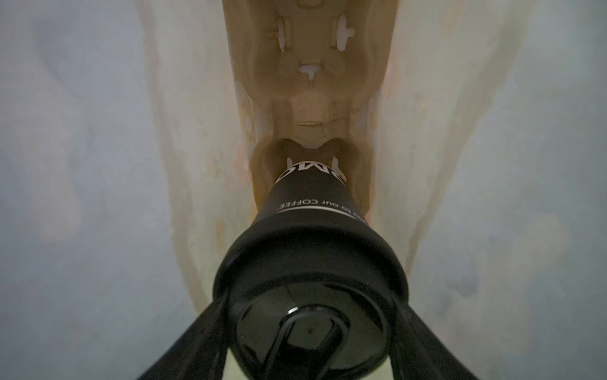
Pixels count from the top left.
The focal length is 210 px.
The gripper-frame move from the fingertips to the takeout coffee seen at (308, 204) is 0 cm right, 4 cm up and 2 cm forward.
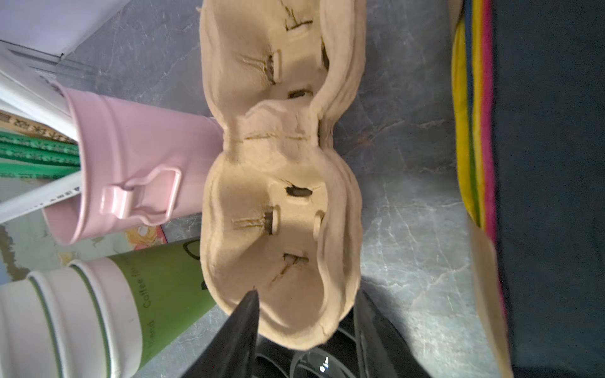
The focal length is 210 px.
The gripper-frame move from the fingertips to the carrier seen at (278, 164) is 1 cm left, 4 cm up and 5 cm forward.
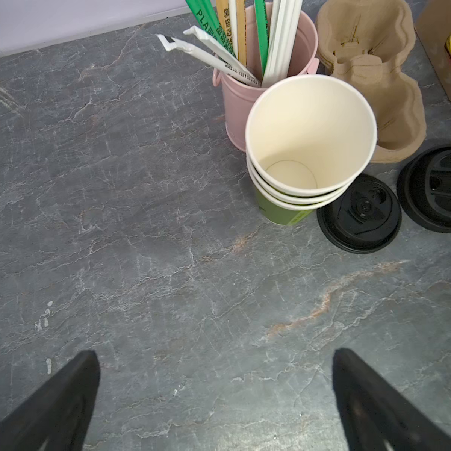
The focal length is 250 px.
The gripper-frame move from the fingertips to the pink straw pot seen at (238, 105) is 3 cm right, 7 cm up and 23 cm forward.
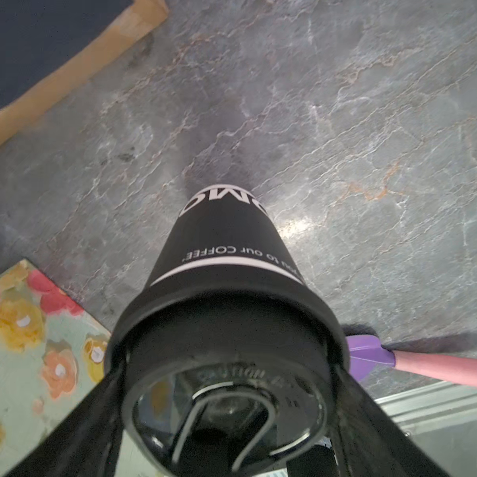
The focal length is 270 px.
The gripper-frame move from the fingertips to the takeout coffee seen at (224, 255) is 0 cm right, 4 cm up and 2 cm forward.
